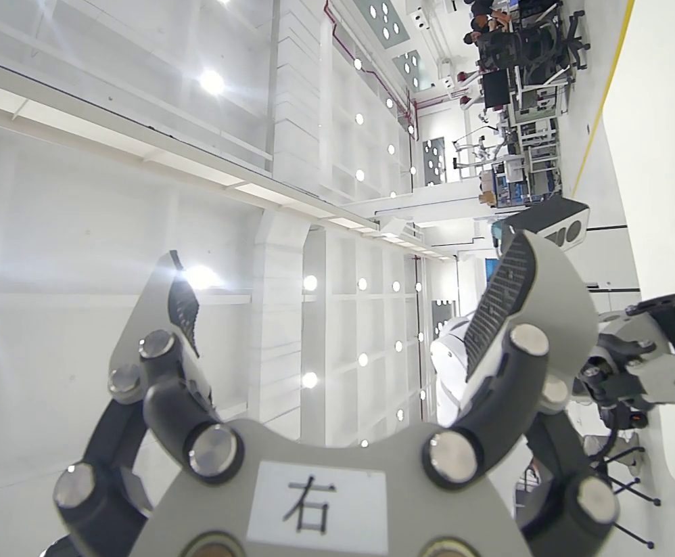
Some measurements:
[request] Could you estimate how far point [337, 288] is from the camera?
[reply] 5.036 meters.
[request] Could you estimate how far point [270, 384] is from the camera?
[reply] 4.056 meters.
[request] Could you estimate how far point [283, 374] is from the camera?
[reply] 4.207 meters.
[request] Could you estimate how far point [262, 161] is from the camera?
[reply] 4.177 meters.
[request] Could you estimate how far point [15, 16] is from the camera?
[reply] 2.099 meters.
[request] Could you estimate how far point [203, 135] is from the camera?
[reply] 3.548 meters.
